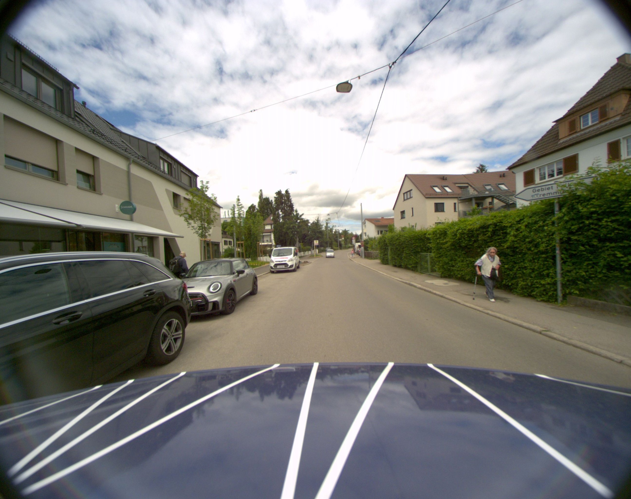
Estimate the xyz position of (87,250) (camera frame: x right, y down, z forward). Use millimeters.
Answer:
(-10820, -74, 10471)

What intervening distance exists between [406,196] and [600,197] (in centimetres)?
3418

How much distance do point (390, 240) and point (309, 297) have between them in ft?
38.3

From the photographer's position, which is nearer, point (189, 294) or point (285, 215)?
point (189, 294)

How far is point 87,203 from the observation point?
9896 mm

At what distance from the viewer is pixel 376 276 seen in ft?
45.1

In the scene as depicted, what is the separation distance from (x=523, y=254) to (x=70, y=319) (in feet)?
29.9

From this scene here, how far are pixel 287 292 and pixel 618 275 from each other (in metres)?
8.65

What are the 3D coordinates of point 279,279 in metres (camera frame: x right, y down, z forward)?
(-2.24, 1.66, 13.27)

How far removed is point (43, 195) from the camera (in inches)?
322

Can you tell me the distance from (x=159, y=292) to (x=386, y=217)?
69177mm

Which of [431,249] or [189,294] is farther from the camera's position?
[431,249]

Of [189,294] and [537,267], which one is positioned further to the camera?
[537,267]

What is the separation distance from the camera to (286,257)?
16663 mm

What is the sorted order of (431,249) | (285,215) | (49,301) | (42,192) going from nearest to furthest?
(49,301)
(42,192)
(431,249)
(285,215)

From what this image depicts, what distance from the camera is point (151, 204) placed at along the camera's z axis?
14.2 m

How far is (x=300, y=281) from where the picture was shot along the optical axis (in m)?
12.1

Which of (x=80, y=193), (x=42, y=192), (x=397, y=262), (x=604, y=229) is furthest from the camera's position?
(x=397, y=262)

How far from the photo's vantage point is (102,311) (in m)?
2.39

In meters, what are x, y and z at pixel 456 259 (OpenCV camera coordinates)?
(5.86, 0.33, 9.31)

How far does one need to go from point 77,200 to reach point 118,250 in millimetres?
3169

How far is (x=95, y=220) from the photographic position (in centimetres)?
954

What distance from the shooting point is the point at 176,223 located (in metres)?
17.0
